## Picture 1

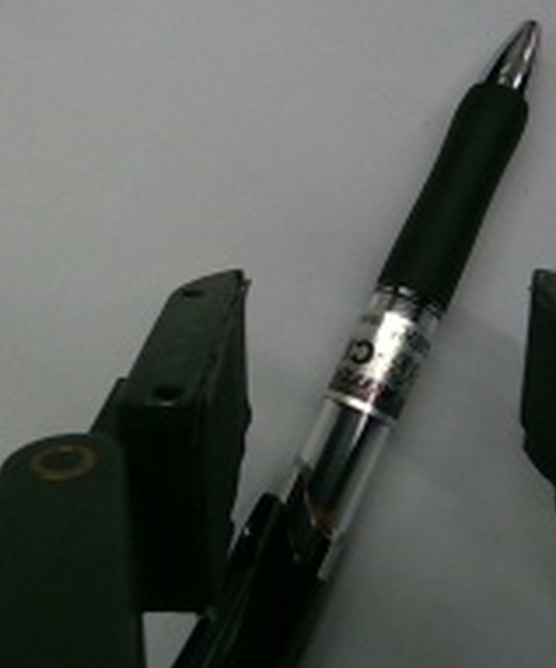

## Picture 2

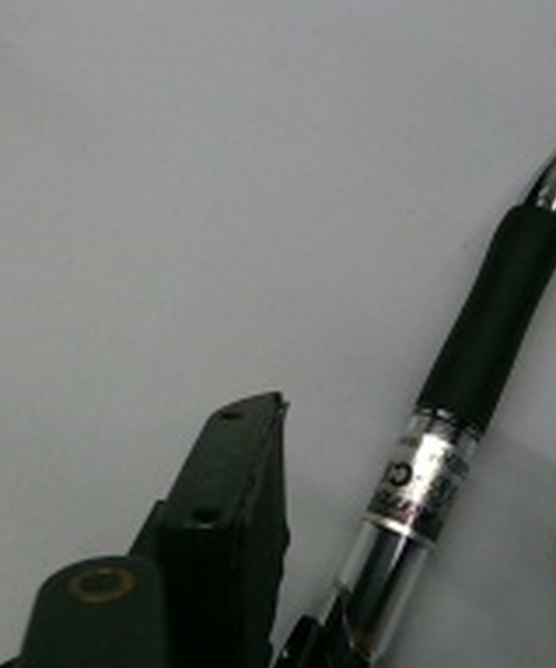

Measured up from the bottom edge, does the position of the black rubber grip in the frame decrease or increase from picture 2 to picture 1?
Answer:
increase
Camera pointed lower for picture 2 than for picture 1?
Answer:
no
